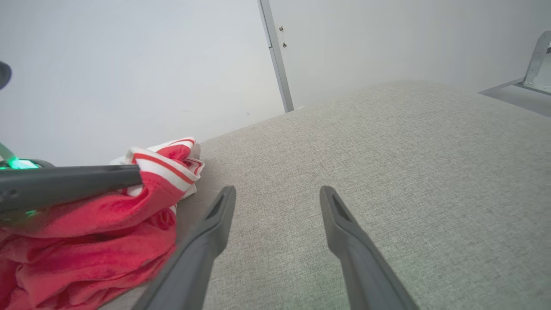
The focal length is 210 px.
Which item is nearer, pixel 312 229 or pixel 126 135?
pixel 312 229

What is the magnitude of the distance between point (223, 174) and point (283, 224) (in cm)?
11.2

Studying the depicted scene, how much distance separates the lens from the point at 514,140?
0.192m

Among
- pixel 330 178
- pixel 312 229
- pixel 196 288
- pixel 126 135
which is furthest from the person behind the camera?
pixel 126 135

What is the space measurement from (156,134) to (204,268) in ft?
1.892

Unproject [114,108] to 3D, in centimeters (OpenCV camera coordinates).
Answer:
(-38.7, -15.2, 50.2)

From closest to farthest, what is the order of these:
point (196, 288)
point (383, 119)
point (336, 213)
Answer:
point (196, 288), point (336, 213), point (383, 119)

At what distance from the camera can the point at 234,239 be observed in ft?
0.581

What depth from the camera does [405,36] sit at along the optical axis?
0.598 m

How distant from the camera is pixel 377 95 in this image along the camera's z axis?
1.125 feet

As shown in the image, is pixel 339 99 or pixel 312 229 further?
pixel 339 99

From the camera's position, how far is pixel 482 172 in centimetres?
17.2

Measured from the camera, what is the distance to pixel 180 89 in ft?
1.684

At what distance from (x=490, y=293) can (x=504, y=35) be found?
96.2 centimetres

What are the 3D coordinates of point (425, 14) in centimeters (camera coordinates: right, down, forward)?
(42.3, -44.1, 57.5)

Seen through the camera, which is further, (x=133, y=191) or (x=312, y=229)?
(x=312, y=229)

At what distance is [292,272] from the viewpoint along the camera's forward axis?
14.5cm

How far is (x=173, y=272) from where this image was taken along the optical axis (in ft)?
0.202

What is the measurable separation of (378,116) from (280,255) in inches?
8.96

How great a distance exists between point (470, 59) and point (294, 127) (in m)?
0.762

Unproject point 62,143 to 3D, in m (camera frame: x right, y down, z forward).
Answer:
(-0.534, -0.071, 0.515)

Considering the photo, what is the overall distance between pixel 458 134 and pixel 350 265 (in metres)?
0.229

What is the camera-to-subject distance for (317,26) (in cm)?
55.1
